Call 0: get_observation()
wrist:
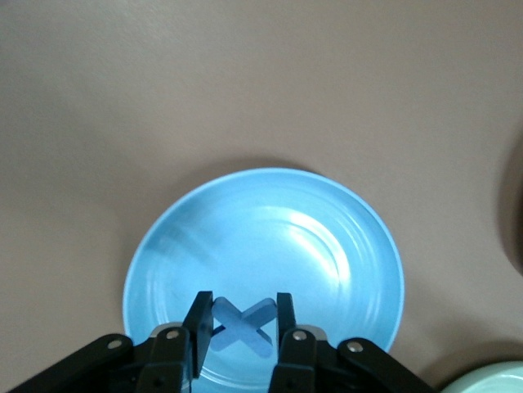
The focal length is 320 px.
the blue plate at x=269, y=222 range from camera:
22.8 cm
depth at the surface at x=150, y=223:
22.4 cm
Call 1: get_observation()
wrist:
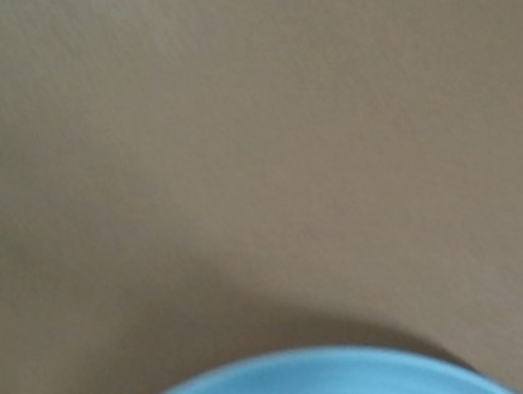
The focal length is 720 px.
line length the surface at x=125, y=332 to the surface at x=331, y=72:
10.1 cm
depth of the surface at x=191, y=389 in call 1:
19.4 cm
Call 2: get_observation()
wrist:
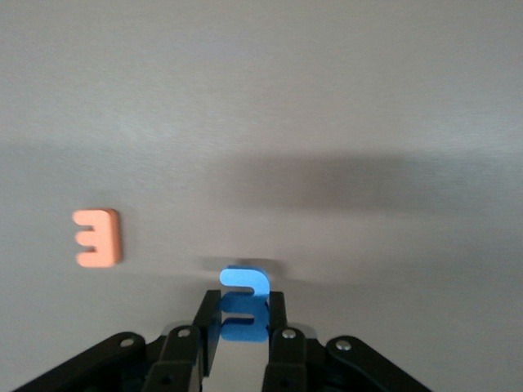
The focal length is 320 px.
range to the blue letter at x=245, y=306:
15.3 cm
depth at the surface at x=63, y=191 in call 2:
17.3 cm
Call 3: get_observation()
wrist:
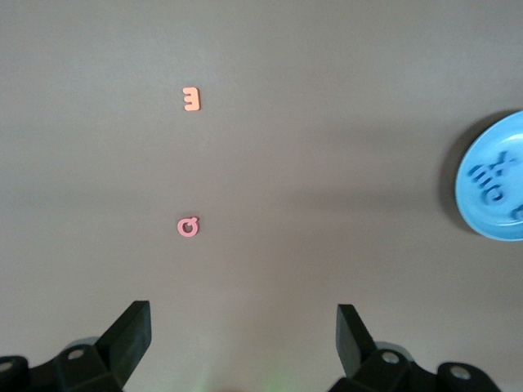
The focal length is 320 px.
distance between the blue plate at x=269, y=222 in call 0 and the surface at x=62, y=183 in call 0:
14.4 cm
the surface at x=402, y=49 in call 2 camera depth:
15.6 cm
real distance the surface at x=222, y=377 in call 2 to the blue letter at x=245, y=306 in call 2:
6.2 cm
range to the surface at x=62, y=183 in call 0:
21.1 cm
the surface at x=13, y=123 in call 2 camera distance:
16.9 cm
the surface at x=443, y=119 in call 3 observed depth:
45.6 cm
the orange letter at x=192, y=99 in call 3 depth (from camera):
45.6 cm
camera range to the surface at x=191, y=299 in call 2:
17.8 cm
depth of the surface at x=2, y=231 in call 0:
21.2 cm
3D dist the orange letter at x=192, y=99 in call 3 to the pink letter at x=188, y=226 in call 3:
20.0 cm
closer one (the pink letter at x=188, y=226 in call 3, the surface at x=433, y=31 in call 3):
the surface at x=433, y=31 in call 3
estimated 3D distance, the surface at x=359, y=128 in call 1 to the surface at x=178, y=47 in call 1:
5.8 cm
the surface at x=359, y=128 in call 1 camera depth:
22.3 cm
